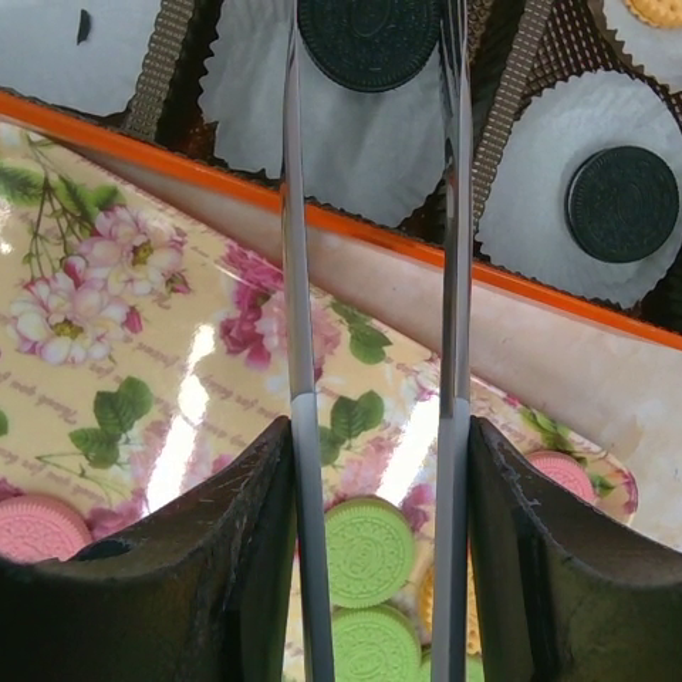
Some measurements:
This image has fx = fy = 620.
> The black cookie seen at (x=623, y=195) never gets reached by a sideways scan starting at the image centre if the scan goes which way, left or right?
left
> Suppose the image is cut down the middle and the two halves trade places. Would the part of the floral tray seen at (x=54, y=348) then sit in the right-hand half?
yes
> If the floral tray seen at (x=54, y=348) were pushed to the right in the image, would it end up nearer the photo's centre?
yes
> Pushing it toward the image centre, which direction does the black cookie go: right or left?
left
